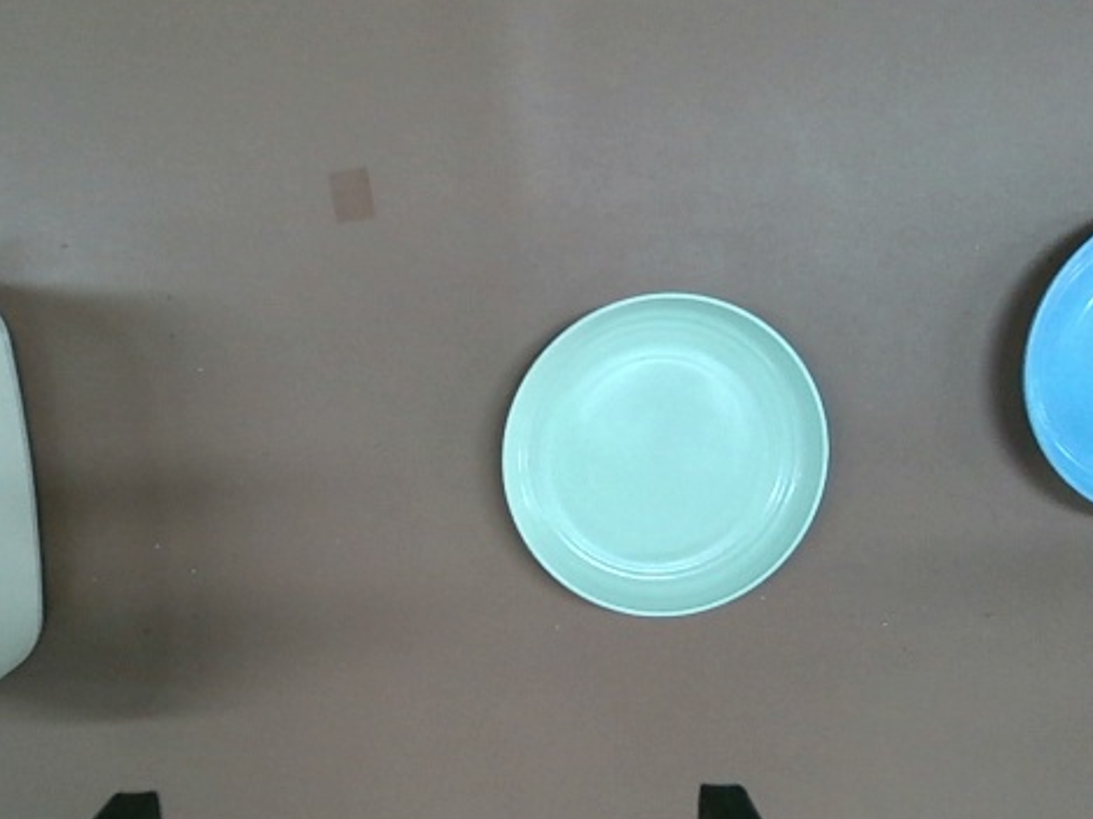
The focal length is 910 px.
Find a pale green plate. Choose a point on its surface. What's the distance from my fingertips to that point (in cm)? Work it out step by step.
Where the fingertips would meet: pixel (437, 808), depth ≈ 16.4 cm
Pale green plate: pixel (664, 456), depth ≈ 56.4 cm
Forward = object depth - fingertip depth = 56.4 - 16.4 = 40.0 cm
Right of the fingertips ≈ 11.6 cm
Down from the fingertips ≈ -6.9 cm
Distance = √(forward² + right² + down²) = √(40.0² + 11.6² + (-6.9)²) = 42.2 cm
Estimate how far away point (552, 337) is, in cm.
55.7
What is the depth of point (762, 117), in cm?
53.8
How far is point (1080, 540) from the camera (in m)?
0.58
